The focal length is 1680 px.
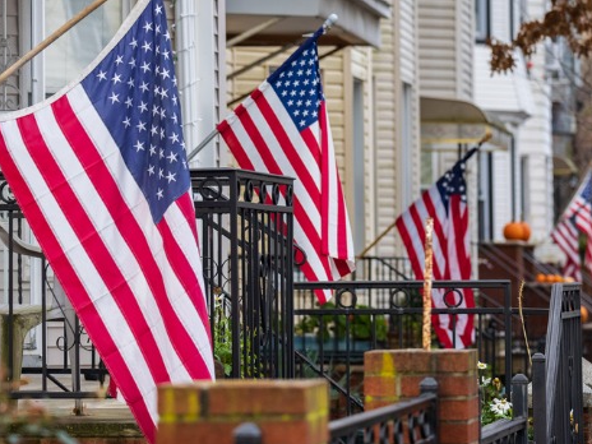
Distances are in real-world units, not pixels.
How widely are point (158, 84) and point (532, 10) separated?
30710 millimetres

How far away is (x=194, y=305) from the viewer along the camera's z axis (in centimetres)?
711

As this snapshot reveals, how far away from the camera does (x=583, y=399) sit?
1018cm

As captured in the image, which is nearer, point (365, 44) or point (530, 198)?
point (365, 44)

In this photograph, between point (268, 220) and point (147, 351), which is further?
point (268, 220)

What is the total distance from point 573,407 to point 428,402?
12.0 ft

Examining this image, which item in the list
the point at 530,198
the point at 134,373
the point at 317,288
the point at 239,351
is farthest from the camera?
the point at 530,198

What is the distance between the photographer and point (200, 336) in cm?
709

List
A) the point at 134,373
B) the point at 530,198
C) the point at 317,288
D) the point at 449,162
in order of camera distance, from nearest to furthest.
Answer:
the point at 134,373 < the point at 317,288 < the point at 449,162 < the point at 530,198

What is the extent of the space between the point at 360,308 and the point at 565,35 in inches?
214

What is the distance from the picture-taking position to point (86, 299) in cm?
689

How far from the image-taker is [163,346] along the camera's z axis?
7.00m

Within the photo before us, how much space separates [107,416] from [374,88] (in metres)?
14.4

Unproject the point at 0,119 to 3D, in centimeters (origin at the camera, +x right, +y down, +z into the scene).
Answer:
(-122, -42, 696)

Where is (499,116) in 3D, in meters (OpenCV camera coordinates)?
(4.05, -2.09, 33.21)

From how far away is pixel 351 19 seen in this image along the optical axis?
16003 mm

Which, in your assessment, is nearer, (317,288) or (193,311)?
(193,311)

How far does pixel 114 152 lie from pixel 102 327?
2.47 ft

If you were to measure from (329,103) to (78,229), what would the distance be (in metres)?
13.7

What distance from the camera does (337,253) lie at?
1139 centimetres

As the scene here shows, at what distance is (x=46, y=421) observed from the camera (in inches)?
173

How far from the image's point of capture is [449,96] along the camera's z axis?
1084 inches

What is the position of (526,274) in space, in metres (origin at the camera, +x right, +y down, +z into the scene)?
(4.02, 0.93, 29.17)
